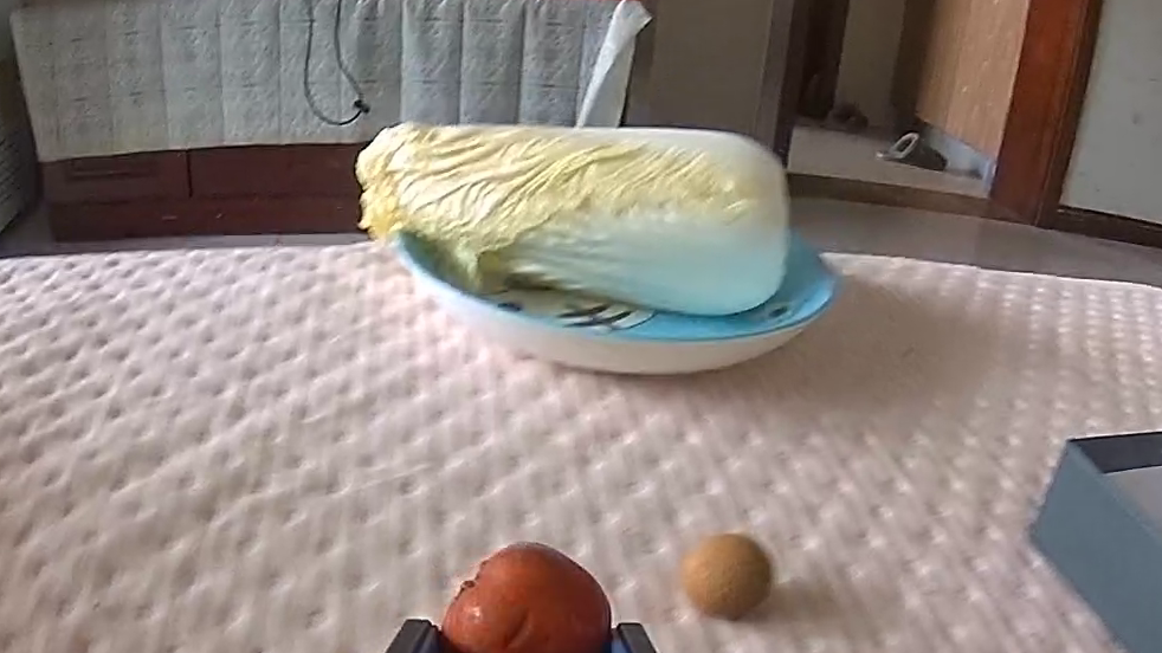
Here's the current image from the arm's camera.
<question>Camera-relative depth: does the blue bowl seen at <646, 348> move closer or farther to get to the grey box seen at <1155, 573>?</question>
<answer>Closer.</answer>
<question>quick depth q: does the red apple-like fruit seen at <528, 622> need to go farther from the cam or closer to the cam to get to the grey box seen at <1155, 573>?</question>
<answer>Farther.</answer>
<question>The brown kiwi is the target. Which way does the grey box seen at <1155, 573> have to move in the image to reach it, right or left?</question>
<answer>Left.</answer>
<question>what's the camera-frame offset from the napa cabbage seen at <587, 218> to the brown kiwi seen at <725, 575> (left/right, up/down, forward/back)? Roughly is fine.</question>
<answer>3 cm right; 13 cm down; 13 cm back.</answer>
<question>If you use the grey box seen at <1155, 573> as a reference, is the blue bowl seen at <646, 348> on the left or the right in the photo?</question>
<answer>Left.</answer>
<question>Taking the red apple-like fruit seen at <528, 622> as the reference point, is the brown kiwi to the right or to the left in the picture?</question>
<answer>Right.</answer>
